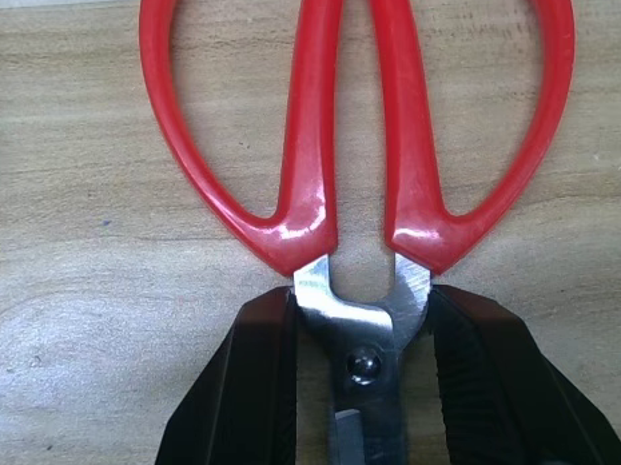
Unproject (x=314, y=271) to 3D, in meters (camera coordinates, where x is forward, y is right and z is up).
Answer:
(0.095, 0.001, -0.007)

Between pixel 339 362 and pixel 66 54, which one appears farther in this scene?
pixel 66 54

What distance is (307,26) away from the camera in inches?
4.09

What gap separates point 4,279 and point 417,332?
0.265 ft

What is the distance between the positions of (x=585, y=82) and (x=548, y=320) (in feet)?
0.166

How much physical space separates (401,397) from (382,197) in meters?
0.039

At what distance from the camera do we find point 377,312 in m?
0.092

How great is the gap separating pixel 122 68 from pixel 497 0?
0.081 m

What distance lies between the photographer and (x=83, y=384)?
0.100 m

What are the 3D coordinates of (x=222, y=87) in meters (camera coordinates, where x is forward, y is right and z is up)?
(0.110, -0.018, 0.030)

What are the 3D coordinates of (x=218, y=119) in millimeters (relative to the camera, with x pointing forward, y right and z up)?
(108, -19, 23)

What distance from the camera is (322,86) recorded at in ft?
0.330

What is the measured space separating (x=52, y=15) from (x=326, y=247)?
77 mm

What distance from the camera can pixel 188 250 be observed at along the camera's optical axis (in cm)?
10.6

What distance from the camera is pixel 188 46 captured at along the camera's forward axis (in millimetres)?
113

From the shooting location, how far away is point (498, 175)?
0.350 ft

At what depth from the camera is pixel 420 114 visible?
0.100 metres

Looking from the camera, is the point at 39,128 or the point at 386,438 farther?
the point at 39,128

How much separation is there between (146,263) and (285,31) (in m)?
0.057

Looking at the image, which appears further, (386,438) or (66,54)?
(66,54)

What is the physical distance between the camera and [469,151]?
0.353 ft
